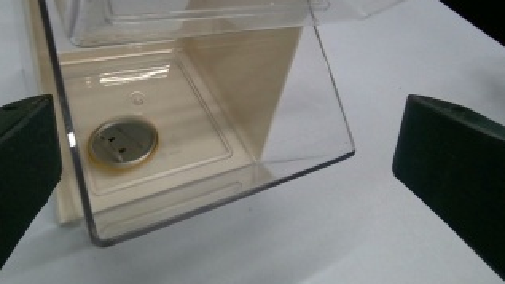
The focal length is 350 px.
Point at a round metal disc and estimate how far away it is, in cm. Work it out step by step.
Position in the image: (123, 142)
Opposite edges: (90, 142), (156, 142)
Size in the image = 156 − 90 = 66 px
Physical size ≈ 4.3 cm
Distance from the camera = focal length × physical size / size in the image = 350 × 4.3 / 66 = 22.8 cm
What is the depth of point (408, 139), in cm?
9.1
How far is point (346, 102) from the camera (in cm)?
31.2
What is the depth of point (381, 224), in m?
0.238
